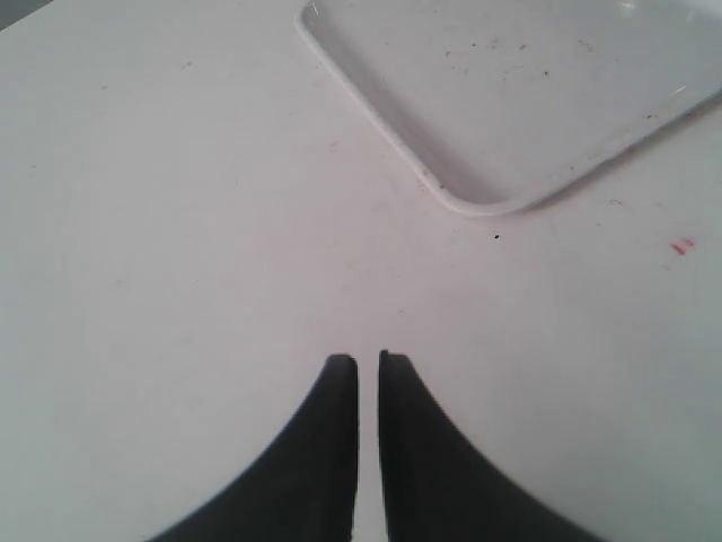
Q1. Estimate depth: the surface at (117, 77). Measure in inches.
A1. Approximately 18.9 in.

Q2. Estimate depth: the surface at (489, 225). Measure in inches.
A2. Approximately 12.7 in.

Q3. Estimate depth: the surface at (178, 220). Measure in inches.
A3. Approximately 14.8 in.

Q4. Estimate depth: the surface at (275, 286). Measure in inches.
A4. Approximately 13.0 in.

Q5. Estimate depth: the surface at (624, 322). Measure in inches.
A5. Approximately 10.8 in.

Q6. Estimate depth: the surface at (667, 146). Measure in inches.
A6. Approximately 12.8 in.

